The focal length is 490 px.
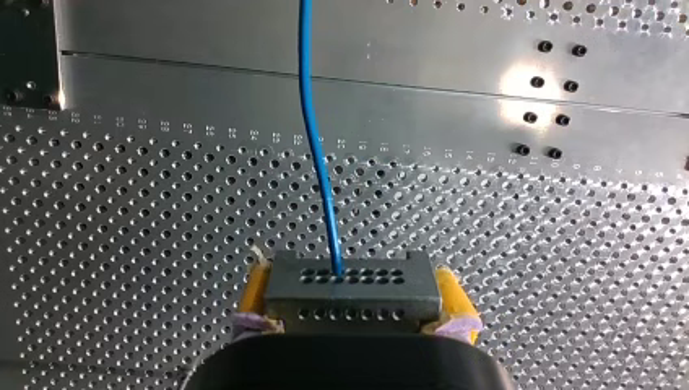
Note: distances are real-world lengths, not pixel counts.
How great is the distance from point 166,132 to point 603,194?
1.348 feet

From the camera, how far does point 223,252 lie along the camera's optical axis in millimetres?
481

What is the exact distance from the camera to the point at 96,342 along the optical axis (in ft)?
1.676

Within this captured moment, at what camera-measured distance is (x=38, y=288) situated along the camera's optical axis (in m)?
0.494

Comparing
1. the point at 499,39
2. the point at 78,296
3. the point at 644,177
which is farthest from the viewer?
the point at 78,296

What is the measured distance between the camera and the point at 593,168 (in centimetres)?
45.7

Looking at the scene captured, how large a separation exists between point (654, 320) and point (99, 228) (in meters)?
0.565

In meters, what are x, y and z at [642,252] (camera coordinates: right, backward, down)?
(0.292, -0.484, 0.043)

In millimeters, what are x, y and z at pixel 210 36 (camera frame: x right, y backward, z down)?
(-116, -419, -147)

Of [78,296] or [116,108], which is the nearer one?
[116,108]

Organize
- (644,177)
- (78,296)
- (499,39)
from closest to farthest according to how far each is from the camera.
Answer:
(499,39)
(644,177)
(78,296)

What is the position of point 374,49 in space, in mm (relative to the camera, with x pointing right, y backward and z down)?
(24, -423, -138)

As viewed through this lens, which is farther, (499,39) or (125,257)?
(125,257)

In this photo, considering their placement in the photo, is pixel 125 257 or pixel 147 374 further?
pixel 147 374

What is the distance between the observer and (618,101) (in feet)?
1.438

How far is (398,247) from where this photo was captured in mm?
481

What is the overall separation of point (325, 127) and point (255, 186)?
3.40 inches

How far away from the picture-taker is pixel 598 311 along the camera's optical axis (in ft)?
1.659

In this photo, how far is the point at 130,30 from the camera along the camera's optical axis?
417mm

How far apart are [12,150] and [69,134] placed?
0.057 meters

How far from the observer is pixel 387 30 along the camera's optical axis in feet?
1.373

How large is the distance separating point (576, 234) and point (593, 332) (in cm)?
11.4

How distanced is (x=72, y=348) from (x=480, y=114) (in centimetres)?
47.5
